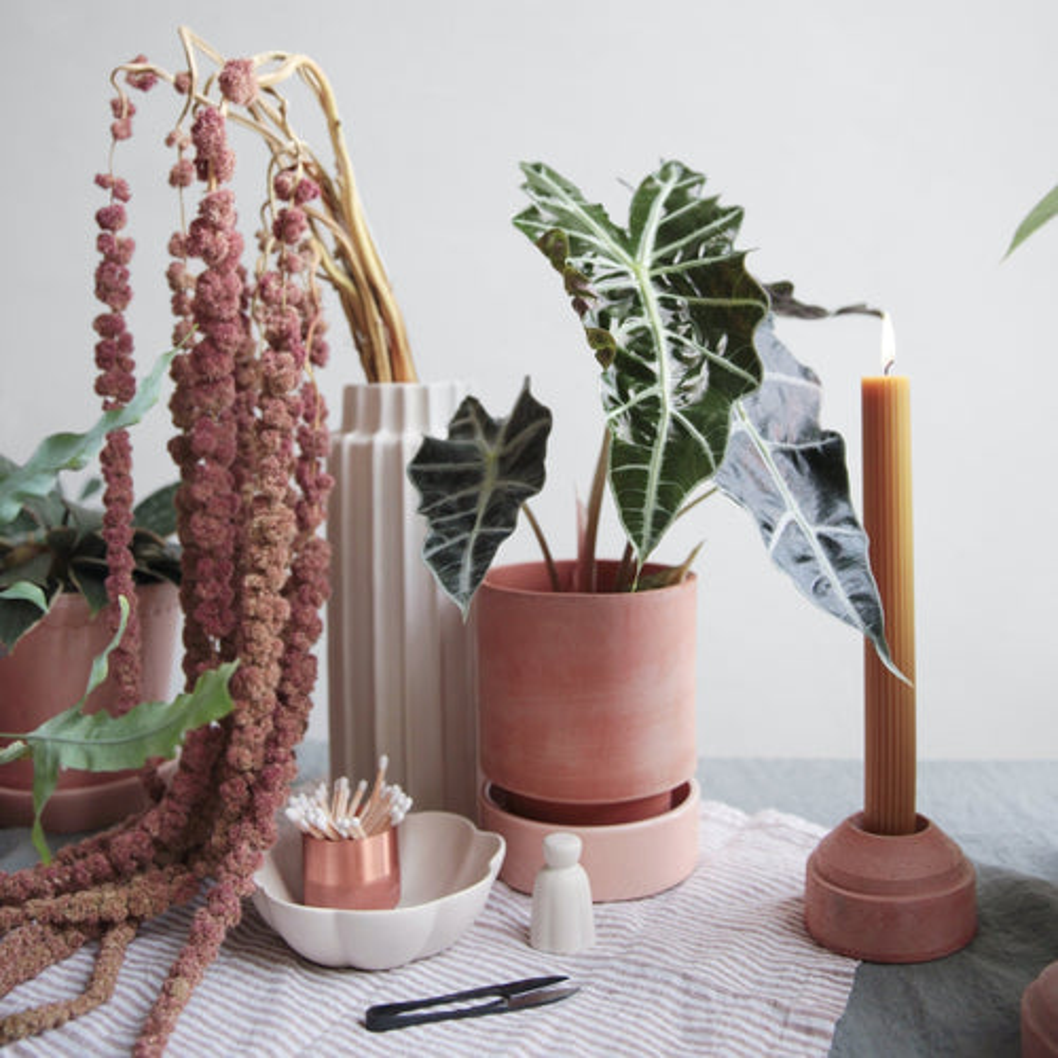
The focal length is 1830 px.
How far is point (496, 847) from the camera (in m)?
1.07
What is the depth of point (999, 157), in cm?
153.2
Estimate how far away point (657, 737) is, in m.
1.09
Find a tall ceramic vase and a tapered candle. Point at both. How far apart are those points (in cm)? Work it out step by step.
Tall ceramic vase: at (396, 608), depth: about 117.1 cm
Tapered candle: at (896, 597), depth: about 102.3 cm
Difference in the image plane: about 29.0 cm
Depth difference = 117.1 - 102.3 = 14.8 cm
Straight-line distance = sqrt(difference in the image plane^2 + depth difference^2) = sqrt(29.0^2 + 14.8^2) = 32.6 cm
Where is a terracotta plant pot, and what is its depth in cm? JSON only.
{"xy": [589, 724], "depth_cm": 107.3}
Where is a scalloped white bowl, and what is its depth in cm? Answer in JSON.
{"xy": [420, 913], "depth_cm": 98.5}
